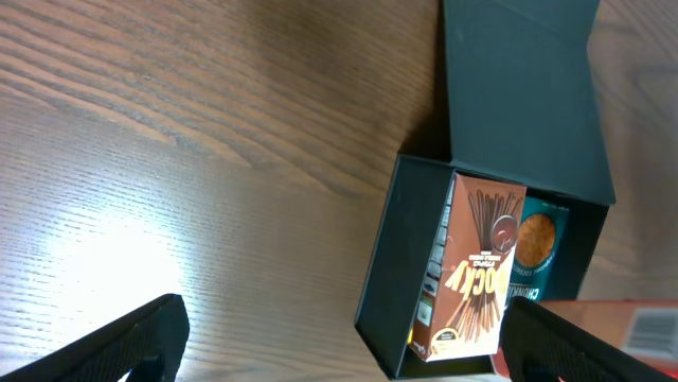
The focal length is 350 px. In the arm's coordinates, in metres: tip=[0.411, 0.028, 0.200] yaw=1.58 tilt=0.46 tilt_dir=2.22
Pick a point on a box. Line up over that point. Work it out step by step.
Box: pixel (523, 134)
Going straight down, the gripper lands at: (248, 186)
Error right in the image ≈ 0.223 m
Error up in the image ≈ 0.046 m
Image right, in the arm's axes = (cos(yaw), sin(yaw)) = (cos(1.58), sin(1.58)) = (-0.009, 1.000)
Image up, in the arm's axes = (-sin(yaw), cos(yaw)) = (-1.000, -0.009)
Move = error right * image right + error up * image up = 0.223 * (-0.009, 1.000) + 0.046 * (-1.000, -0.009) = (-0.048, 0.223) m
Target = tip + move = (0.411, 0.028) + (-0.048, 0.223) = (0.363, 0.251) m
Distance to move = sqrt((-0.048)^2 + 0.223^2) = 0.228 m
Lined up before moving (within 0.02 m)? 0.228 >= 0.02, so no
